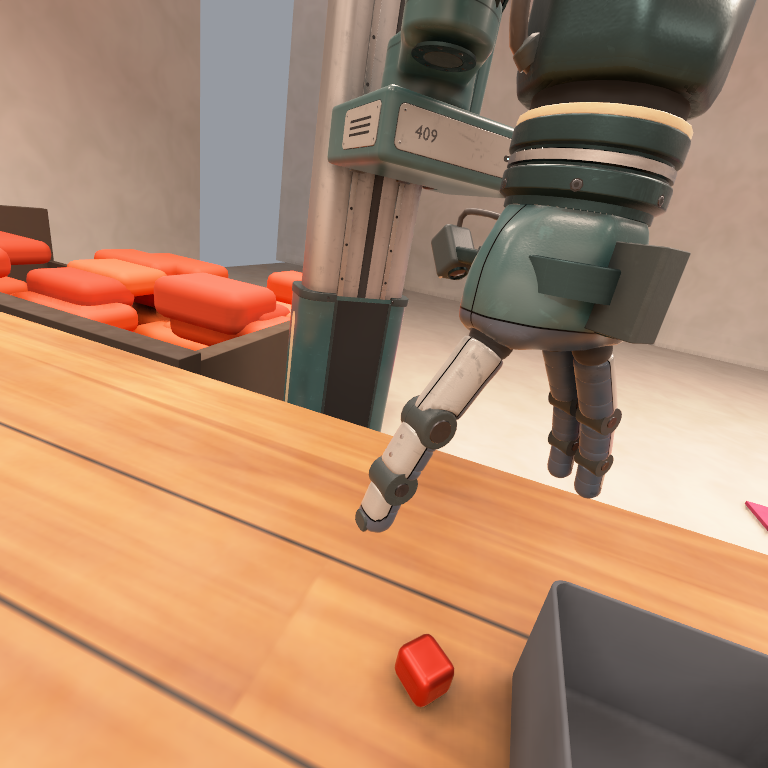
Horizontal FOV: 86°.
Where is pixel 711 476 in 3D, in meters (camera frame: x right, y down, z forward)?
(1.889, 0.533, 2.365)

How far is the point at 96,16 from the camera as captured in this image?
3483 mm

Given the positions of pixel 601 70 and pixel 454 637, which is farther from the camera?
pixel 454 637

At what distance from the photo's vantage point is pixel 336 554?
345mm

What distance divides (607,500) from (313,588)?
6.606ft

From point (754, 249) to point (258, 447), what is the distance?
280.19 inches

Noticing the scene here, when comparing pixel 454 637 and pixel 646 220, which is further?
pixel 454 637

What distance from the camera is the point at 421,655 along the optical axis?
0.252 metres

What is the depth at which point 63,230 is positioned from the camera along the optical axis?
145.48 inches

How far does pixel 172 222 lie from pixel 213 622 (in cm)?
548.9

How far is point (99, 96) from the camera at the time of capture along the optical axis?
367.6cm

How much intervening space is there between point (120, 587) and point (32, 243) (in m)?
2.558

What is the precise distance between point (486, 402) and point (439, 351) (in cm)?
107.1

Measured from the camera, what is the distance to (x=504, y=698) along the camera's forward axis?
10.24 inches

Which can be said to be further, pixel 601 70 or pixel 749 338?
pixel 749 338

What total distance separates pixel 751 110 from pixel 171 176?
6.845m

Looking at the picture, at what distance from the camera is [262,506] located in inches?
15.08

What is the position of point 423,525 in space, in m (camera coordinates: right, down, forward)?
(0.038, 0.137, 0.397)

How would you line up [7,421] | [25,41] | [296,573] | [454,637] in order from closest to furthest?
[454,637] < [296,573] < [7,421] < [25,41]

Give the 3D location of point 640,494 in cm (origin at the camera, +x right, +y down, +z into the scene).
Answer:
(127.9, 55.1, 204.4)

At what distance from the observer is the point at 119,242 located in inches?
166.69

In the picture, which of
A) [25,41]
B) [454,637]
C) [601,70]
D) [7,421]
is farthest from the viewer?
[25,41]

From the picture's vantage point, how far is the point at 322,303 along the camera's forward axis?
2.469 feet
